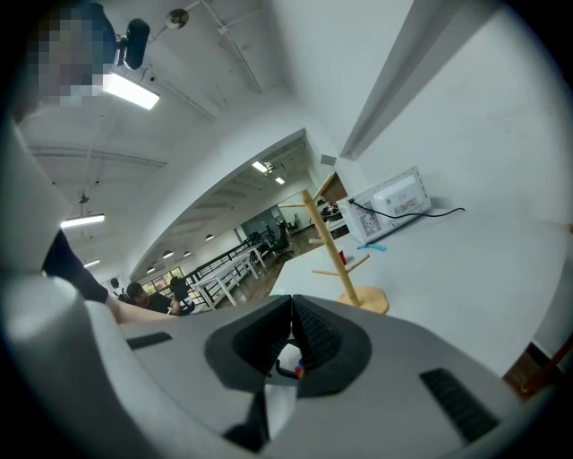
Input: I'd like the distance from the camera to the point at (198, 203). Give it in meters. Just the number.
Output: 2.312
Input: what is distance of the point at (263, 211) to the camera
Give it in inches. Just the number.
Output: 195.5
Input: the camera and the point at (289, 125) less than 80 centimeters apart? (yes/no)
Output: no
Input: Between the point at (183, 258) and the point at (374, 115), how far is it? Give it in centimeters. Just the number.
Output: 592.9
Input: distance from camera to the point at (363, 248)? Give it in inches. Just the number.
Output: 24.4
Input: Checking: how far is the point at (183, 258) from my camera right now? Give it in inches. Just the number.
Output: 158.7
